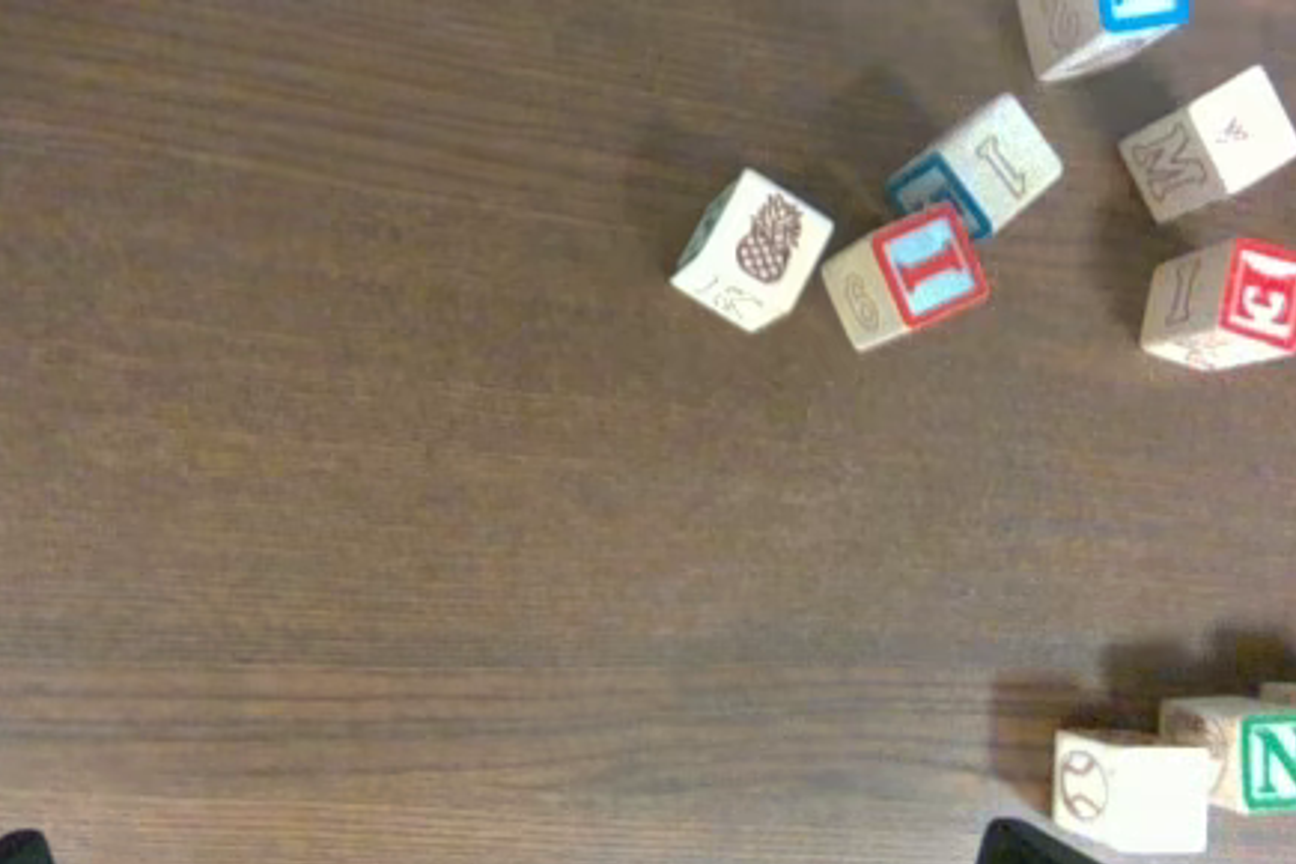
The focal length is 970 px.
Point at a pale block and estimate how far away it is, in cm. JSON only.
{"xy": [764, 233], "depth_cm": 27.2}
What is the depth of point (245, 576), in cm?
27.6
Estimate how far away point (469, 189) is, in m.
0.290
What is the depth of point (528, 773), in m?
0.288
